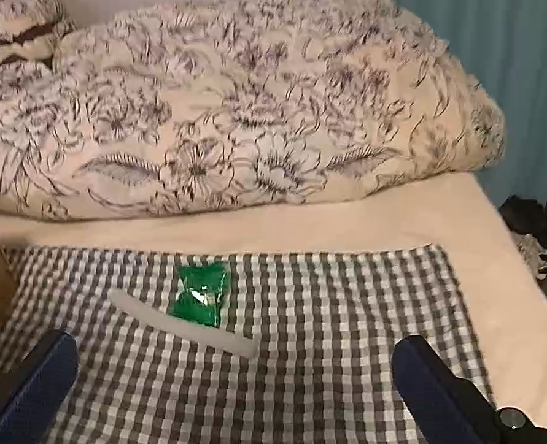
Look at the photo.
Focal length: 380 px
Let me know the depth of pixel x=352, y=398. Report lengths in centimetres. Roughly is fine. 32 centimetres
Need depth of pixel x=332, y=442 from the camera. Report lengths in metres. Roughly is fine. 0.28 metres
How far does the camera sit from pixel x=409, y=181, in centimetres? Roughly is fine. 58 centimetres
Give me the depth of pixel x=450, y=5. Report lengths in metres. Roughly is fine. 0.99 metres
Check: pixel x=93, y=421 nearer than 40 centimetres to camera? yep
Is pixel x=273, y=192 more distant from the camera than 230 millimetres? yep
